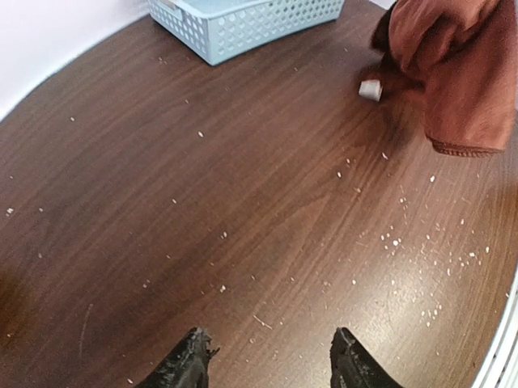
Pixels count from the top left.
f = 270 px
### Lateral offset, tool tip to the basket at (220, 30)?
Taken left-right from the claw, the basket is located 57 millimetres to the left.

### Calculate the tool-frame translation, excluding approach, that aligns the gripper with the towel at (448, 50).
The alignment correction needed for the towel at (448, 50) in the end effector's frame is 165 millimetres to the right and 138 millimetres up.

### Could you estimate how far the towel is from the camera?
The range from the camera to the towel is 185 millimetres.

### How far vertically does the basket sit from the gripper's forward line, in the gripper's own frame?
In the wrist view, the vertical jog that puts the tool tip in line with the basket is 158 millimetres up.

